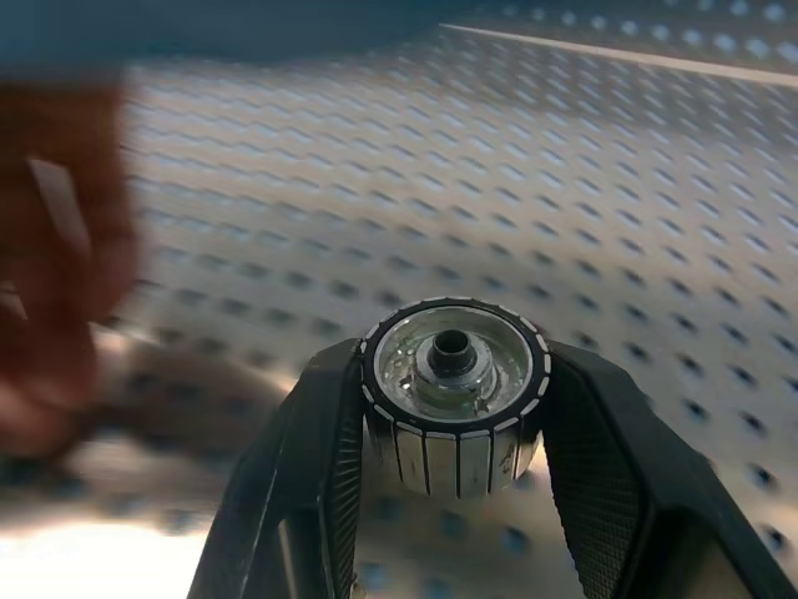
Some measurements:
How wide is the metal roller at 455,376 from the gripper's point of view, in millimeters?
30 mm.

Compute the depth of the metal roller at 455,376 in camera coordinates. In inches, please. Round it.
3 in.

